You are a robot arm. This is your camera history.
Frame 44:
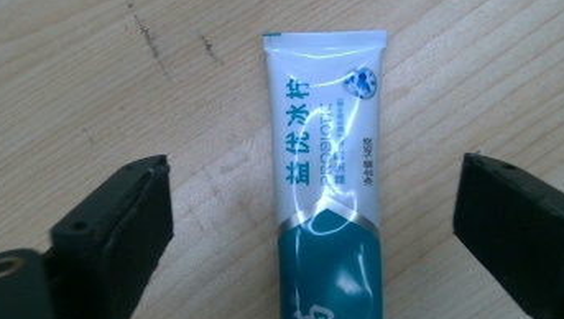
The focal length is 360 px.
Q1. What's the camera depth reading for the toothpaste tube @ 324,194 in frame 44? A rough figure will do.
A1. about 12 cm

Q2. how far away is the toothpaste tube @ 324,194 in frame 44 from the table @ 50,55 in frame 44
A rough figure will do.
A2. about 14 cm

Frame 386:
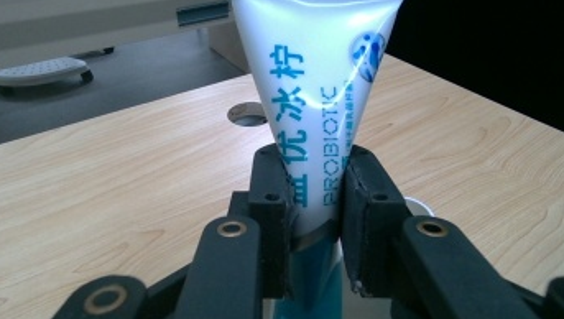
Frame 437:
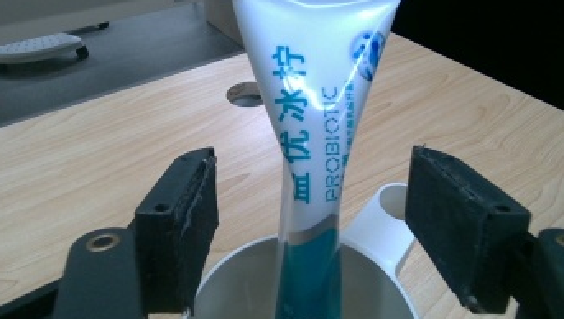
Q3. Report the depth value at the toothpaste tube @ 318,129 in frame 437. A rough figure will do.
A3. about 6 cm

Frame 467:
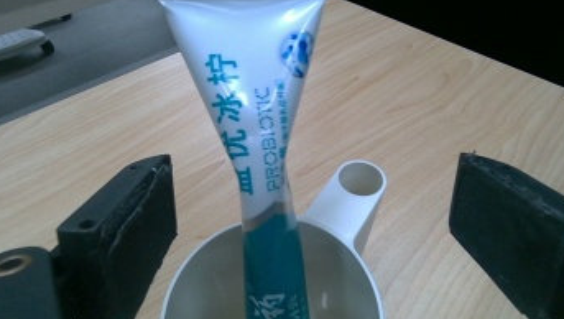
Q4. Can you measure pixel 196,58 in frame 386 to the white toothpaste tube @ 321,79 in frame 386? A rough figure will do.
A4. about 196 cm

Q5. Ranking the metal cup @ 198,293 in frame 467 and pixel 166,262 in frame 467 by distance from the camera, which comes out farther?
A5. pixel 166,262 in frame 467

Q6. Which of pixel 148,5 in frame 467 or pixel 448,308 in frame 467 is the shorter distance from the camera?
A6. pixel 448,308 in frame 467

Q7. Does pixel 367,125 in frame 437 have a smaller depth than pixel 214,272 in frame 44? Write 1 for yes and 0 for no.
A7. 0

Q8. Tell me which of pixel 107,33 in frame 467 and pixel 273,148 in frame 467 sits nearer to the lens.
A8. pixel 273,148 in frame 467

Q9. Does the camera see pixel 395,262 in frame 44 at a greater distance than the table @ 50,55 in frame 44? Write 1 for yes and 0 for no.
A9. 0

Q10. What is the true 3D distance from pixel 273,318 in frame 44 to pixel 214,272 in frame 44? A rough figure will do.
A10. about 3 cm

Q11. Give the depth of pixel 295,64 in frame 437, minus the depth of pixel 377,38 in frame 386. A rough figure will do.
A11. -2 cm

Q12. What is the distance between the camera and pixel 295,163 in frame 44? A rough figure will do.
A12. about 13 cm

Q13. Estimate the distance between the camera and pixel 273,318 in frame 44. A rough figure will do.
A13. about 14 cm

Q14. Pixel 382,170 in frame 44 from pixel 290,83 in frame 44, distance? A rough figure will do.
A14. about 5 cm

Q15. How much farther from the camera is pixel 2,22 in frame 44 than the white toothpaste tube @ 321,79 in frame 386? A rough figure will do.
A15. 8 cm

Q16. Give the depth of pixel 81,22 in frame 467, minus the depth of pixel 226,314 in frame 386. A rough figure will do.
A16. 175 cm

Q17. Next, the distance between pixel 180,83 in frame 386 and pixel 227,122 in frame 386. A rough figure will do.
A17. about 144 cm

